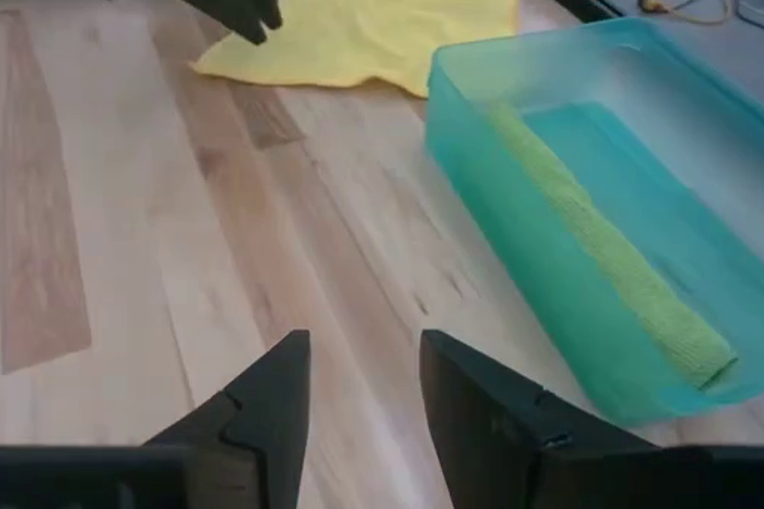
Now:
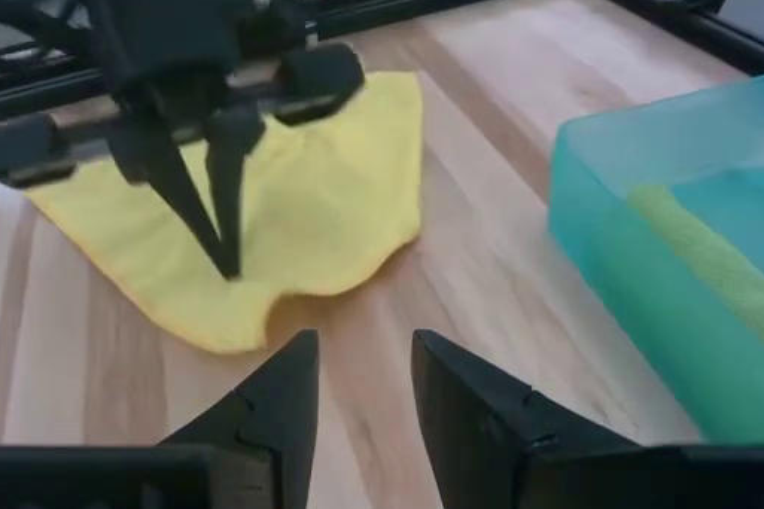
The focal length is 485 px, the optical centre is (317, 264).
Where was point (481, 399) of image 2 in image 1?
on the gripper
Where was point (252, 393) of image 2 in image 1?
on the gripper
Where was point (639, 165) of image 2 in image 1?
[500, 94]
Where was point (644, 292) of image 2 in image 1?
[491, 190]
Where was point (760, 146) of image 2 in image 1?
[592, 86]
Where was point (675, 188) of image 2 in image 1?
[528, 116]
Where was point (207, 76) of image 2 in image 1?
out of view
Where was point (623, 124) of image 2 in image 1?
[487, 54]
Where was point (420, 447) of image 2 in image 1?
[311, 313]
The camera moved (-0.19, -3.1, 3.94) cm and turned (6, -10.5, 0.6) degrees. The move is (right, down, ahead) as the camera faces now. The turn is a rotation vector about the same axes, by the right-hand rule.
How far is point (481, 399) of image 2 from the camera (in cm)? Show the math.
Same point in image 1: it moves with the camera, so can't triangulate
Estimated depth ≈ 7.1 cm
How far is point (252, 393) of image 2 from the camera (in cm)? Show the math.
Same point in image 1: it moves with the camera, so can't triangulate
Estimated depth ≈ 7.2 cm
